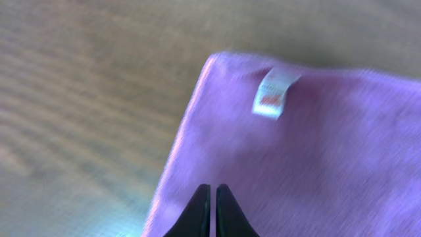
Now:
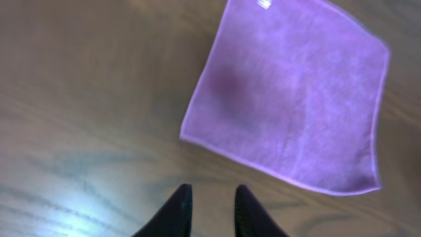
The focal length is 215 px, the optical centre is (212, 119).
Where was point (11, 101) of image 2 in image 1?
out of view
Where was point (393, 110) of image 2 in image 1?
out of view
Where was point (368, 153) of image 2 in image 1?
out of view
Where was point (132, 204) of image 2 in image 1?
out of view
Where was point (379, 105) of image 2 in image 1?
out of view
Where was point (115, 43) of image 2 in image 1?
out of view
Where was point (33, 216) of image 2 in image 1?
out of view
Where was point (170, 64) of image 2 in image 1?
out of view
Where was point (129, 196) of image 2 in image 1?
out of view
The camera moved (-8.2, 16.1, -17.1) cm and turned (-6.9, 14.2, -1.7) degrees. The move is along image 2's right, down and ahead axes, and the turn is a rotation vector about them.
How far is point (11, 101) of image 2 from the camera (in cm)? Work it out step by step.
Same point in image 1: out of view, so can't triangulate
Depth ≈ 22.4 cm
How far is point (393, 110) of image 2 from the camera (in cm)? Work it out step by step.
Same point in image 1: out of view, so can't triangulate
Depth ≈ 36.8 cm
